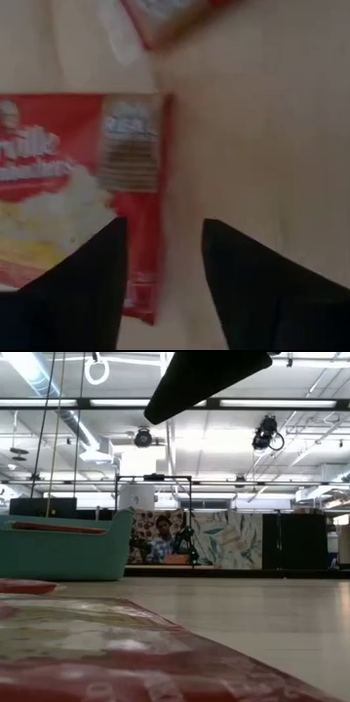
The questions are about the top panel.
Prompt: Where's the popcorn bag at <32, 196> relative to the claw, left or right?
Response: Looks like left.

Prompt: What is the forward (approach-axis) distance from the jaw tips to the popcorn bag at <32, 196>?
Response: Looks like 4.6 cm.

